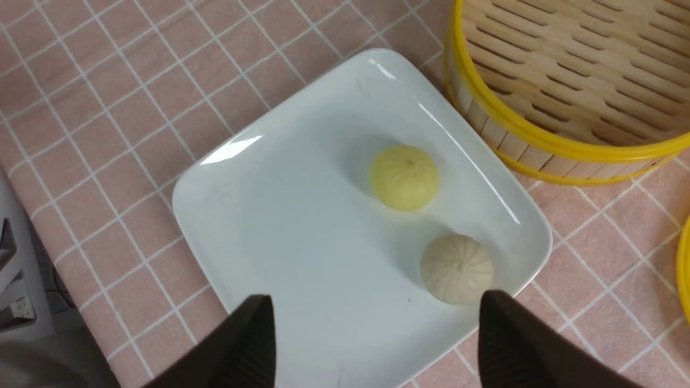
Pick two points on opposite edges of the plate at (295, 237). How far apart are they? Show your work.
Physical span ≈ 25.0 cm
Edge pixels: (276, 107), (447, 352)
Span in the image = √((447 − 276)² + (352 − 107)²) = 299 px
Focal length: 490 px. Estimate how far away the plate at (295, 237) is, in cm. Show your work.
Distance = focal length × physical span ÷ span in the image = 490 × 25.0 ÷ 299 = 41.0 cm
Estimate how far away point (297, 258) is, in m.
0.406
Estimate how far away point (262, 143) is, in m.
0.435
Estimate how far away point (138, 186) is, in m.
0.440
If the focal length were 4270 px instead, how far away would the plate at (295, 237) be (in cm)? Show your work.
Distance = focal length × physical span ÷ span in the image = 4270 × 25.0 ÷ 299 = 357.0 cm
